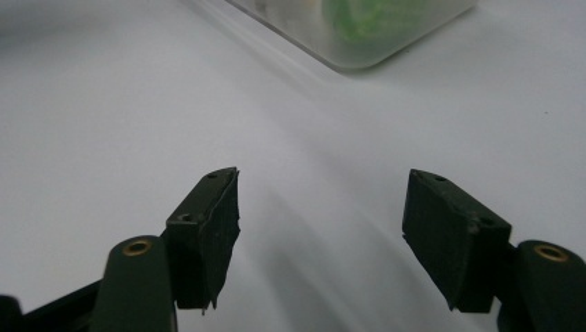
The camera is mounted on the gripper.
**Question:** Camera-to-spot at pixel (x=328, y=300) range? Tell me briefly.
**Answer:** Depth: 10.8 cm.

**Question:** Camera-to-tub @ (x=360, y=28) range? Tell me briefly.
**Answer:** Depth: 15.0 cm.

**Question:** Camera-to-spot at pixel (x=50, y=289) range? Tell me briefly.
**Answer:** Depth: 12.4 cm.

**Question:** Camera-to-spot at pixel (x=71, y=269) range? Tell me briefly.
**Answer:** Depth: 12.8 cm.

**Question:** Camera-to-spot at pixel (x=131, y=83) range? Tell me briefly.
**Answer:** Depth: 20.6 cm.

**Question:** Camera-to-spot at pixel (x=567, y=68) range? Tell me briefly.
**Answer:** Depth: 16.6 cm.

